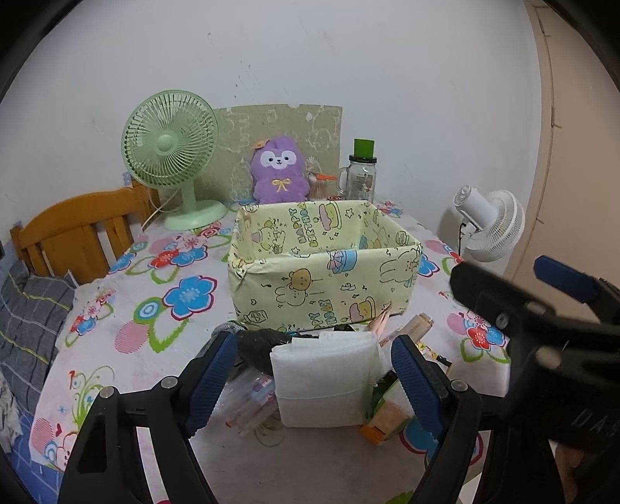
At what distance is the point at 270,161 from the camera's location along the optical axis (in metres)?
0.540

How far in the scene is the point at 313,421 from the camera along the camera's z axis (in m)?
0.155

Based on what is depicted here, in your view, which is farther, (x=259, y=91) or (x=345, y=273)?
(x=259, y=91)

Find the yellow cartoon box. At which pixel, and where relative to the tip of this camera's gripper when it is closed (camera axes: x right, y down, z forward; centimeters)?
[326,268], offset (1.2, -3.7, 8.1)

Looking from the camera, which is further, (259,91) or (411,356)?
(259,91)

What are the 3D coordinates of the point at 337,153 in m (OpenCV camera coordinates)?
(0.073, -0.346, 0.643)

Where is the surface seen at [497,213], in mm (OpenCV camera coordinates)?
(635, -197, 619)

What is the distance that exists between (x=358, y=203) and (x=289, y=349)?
0.271 metres

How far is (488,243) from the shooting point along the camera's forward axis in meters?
0.630

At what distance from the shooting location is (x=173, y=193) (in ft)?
1.968

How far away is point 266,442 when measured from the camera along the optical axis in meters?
0.155

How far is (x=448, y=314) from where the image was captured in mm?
280

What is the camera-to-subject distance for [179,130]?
0.345 metres

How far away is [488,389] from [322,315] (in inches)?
8.15

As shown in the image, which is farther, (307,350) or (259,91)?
(259,91)

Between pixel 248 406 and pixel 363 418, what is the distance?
9.1 cm

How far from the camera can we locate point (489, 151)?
27.28 inches

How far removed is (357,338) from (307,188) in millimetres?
509

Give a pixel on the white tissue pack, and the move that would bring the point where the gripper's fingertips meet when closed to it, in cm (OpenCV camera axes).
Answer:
(322, 382), offset (0.6, 3.5, 0.8)
